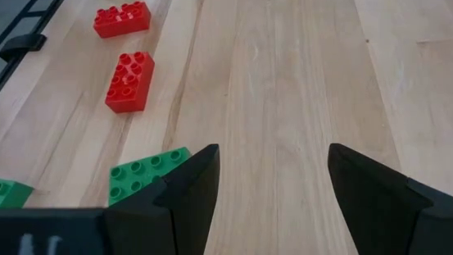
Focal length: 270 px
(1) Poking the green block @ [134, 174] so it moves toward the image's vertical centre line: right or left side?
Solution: left
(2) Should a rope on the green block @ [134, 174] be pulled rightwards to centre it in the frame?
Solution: yes
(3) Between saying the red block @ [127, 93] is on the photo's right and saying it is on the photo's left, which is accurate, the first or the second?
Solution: the second
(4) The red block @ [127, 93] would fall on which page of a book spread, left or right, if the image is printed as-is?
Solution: left
